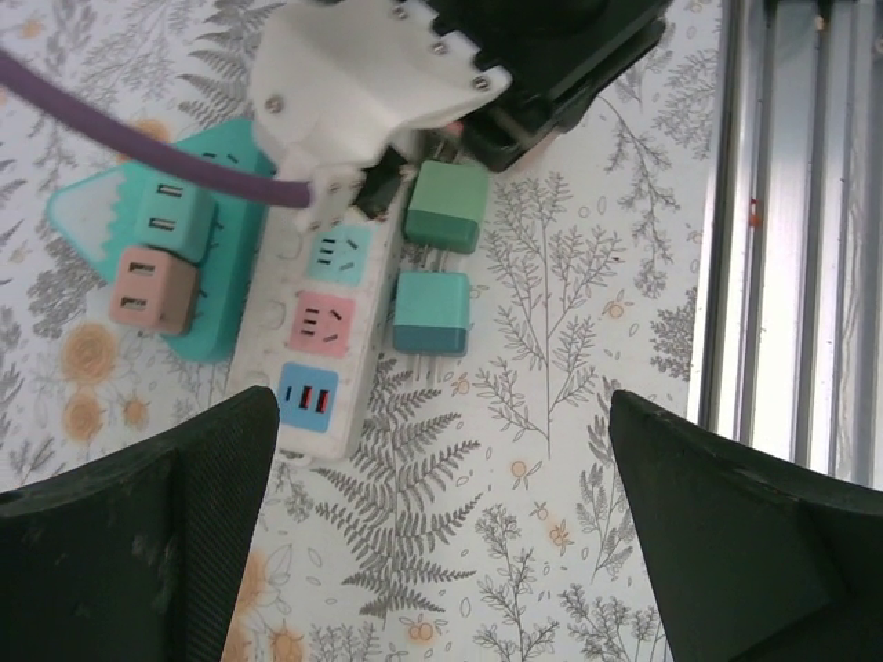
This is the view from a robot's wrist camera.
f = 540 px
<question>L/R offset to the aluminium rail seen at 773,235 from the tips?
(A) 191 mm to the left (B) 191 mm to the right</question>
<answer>(B)</answer>
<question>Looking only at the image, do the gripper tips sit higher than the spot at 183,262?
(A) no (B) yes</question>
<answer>(A)</answer>
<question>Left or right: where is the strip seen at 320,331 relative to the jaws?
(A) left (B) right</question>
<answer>(A)</answer>
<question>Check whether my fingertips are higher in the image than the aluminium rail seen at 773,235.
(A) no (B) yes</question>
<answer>(A)</answer>
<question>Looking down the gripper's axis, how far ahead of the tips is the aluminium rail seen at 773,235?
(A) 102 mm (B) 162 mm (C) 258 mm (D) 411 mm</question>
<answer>(B)</answer>
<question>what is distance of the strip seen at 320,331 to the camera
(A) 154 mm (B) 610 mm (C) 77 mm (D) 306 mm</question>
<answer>(D)</answer>
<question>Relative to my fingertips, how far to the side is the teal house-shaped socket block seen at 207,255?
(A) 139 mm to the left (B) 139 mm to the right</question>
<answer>(A)</answer>
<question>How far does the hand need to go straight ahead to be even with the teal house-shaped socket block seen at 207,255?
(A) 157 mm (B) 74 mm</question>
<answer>(A)</answer>
